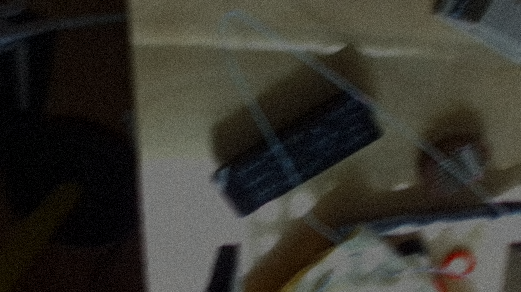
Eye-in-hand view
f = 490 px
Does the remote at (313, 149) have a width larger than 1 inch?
yes
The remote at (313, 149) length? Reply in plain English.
The true length of the remote at (313, 149), not its pixel size, is 6.2 inches.
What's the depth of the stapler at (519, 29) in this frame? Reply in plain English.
The stapler at (519, 29) has a depth from the camera of 15.4 inches.
